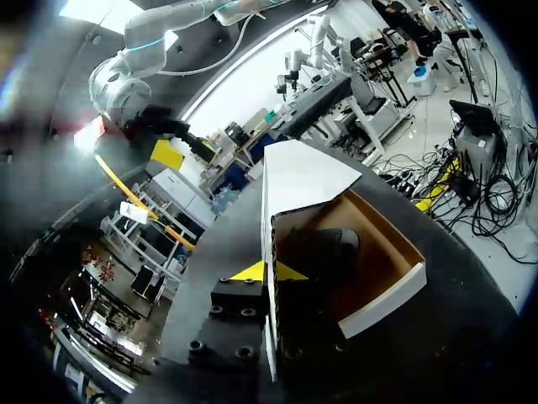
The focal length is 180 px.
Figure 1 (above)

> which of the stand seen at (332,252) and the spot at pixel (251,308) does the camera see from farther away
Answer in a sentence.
As for the stand seen at (332,252) and the spot at pixel (251,308), the farther away is the stand seen at (332,252).
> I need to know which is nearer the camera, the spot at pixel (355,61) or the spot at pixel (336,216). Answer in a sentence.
Between the spot at pixel (355,61) and the spot at pixel (336,216), the one that comes first in depth is the spot at pixel (336,216).
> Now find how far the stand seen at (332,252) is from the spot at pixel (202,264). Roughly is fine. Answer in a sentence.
The Euclidean distance from the spot at pixel (202,264) to the stand seen at (332,252) measures 18 inches.
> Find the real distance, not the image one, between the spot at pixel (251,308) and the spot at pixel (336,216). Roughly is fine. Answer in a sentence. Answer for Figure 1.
A straight line from the spot at pixel (251,308) to the spot at pixel (336,216) would be 8 inches long.
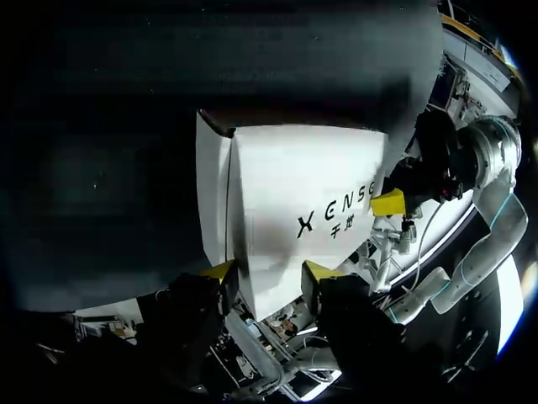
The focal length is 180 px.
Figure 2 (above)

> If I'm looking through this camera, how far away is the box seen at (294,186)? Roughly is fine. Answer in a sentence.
The camera sees the box seen at (294,186) at a depth of 4 inches.
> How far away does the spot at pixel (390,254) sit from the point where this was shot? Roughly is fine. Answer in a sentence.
The spot at pixel (390,254) lies at roughly 46 inches from the camera.
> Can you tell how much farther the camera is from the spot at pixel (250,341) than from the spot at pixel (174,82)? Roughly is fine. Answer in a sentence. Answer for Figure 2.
The extra depth of the spot at pixel (250,341) over the spot at pixel (174,82) is 24 inches.
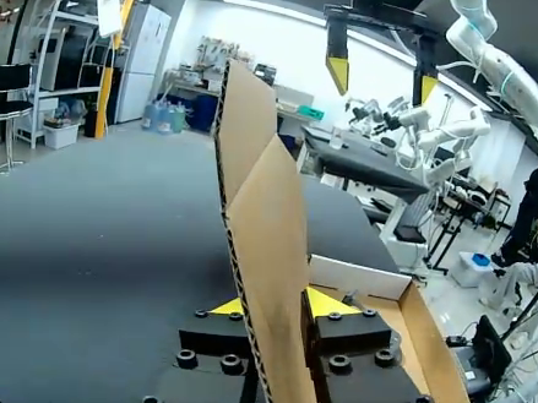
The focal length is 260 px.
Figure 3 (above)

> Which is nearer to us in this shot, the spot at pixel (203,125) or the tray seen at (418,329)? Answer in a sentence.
Looking at the spot at pixel (203,125) and the tray seen at (418,329), the camera sits closer to the tray seen at (418,329).
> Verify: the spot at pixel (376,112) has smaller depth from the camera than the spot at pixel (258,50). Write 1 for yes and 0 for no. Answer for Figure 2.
0
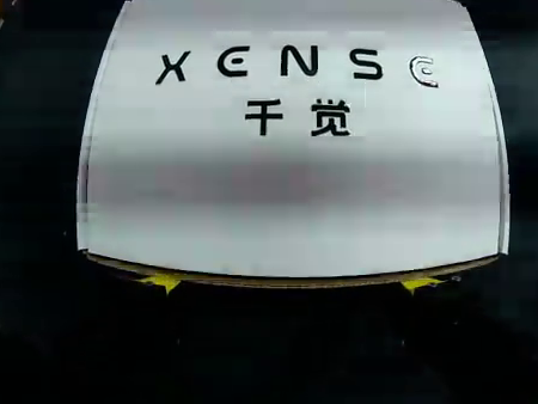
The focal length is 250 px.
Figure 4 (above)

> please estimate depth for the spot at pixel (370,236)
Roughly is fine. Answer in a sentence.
Looking through the camera, the spot at pixel (370,236) is about 3 inches away.
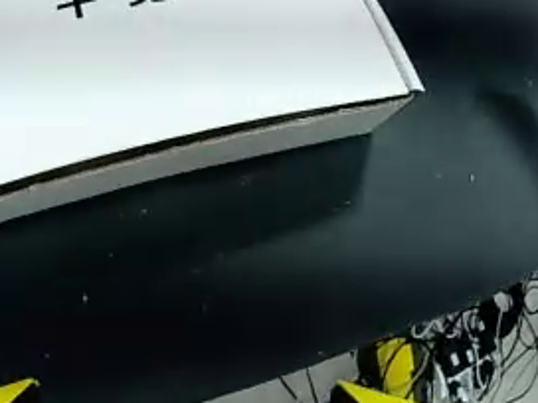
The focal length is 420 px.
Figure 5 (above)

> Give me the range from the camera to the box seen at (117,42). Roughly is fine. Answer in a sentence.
The camera depth at the box seen at (117,42) is 5 inches.
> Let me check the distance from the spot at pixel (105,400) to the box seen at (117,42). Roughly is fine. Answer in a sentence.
The distance from the spot at pixel (105,400) to the box seen at (117,42) is 5 inches.
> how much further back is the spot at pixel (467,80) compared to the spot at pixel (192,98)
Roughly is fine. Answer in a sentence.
The range offset of the spot at pixel (467,80) beyond the spot at pixel (192,98) is 3 inches.
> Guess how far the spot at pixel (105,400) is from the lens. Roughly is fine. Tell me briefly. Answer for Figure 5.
The spot at pixel (105,400) sits 5 inches from the camera.
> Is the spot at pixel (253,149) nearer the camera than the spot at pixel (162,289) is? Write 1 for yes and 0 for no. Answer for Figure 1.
0
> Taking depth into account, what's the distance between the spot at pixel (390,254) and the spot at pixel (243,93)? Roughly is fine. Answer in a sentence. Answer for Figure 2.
The actual distance between the spot at pixel (390,254) and the spot at pixel (243,93) is close to 61 inches.
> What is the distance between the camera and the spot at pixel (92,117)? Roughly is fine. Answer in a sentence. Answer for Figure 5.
The distance from the camera to the spot at pixel (92,117) is 4 inches.
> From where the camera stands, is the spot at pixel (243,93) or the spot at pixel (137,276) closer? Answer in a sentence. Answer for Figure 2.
Out of the spot at pixel (243,93) and the spot at pixel (137,276), closest to the camera is the spot at pixel (243,93).
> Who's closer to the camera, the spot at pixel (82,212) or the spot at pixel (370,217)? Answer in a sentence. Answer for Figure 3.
The spot at pixel (82,212) and the spot at pixel (370,217) differ in depth, and the closer of them is the spot at pixel (82,212).
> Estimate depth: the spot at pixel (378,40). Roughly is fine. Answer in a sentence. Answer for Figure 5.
By my estimate, the spot at pixel (378,40) is 6 inches from the camera.
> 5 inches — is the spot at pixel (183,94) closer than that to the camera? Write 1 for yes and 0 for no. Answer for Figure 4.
1
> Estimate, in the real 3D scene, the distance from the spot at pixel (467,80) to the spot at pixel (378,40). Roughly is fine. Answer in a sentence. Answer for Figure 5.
From the spot at pixel (467,80) to the spot at pixel (378,40) it is 4 inches.
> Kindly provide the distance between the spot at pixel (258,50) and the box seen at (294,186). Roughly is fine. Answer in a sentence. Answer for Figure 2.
Measured in 3D, the distance from the spot at pixel (258,50) to the box seen at (294,186) is 3 inches.
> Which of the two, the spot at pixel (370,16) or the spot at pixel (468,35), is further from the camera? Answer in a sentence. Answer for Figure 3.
Ranking the spot at pixel (370,16) and the spot at pixel (468,35) by depth, the farther comes out as the spot at pixel (468,35).
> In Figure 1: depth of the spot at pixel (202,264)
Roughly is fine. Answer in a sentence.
The z-distance from the camera to the spot at pixel (202,264) is 20 inches.
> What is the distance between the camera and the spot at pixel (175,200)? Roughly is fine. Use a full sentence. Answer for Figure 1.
The distance between the camera and the spot at pixel (175,200) comes out to 146 inches.
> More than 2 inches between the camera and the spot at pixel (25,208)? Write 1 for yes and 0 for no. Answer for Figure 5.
1
